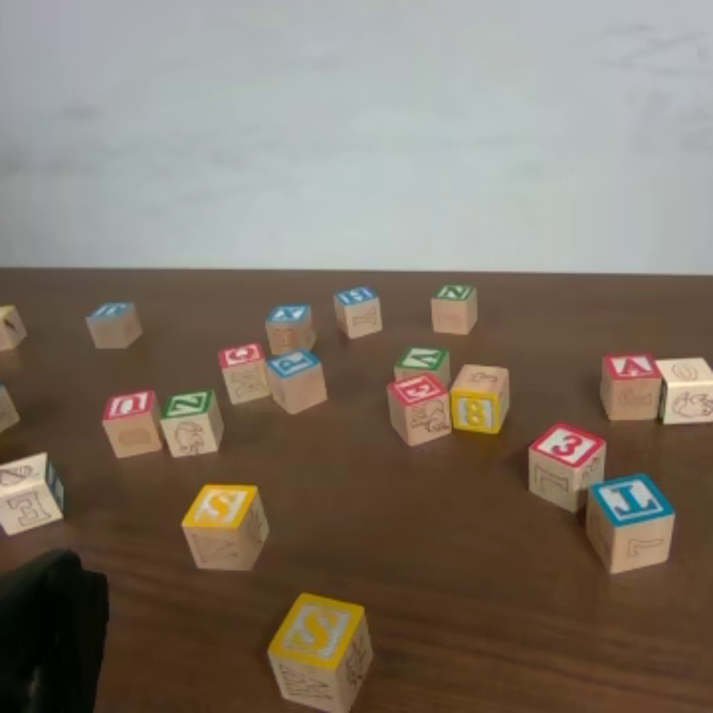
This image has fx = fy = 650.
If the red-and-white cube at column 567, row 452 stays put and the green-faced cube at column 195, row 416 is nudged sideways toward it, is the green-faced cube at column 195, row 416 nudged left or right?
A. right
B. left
A. right

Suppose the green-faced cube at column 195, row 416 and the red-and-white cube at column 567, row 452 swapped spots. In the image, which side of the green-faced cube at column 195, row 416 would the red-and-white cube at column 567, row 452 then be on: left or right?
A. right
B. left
B. left

